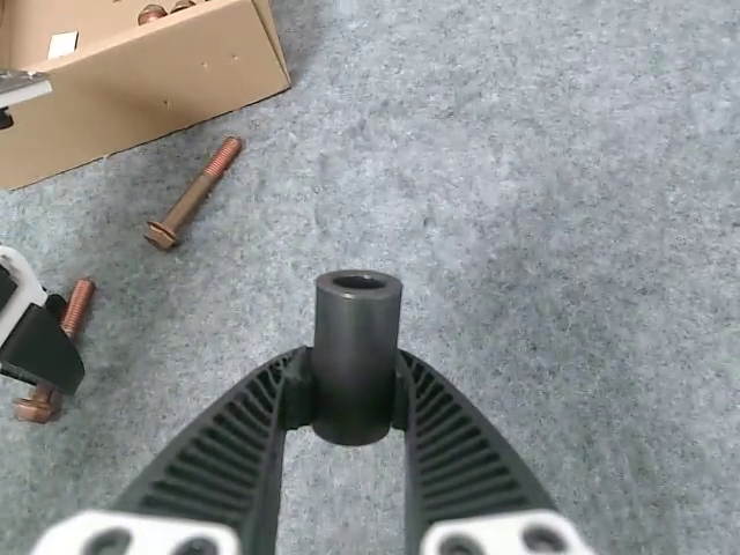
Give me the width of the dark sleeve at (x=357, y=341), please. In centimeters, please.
I'd put it at 2.0 centimeters.
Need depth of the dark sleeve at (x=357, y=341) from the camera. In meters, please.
It's about 0.114 meters away.
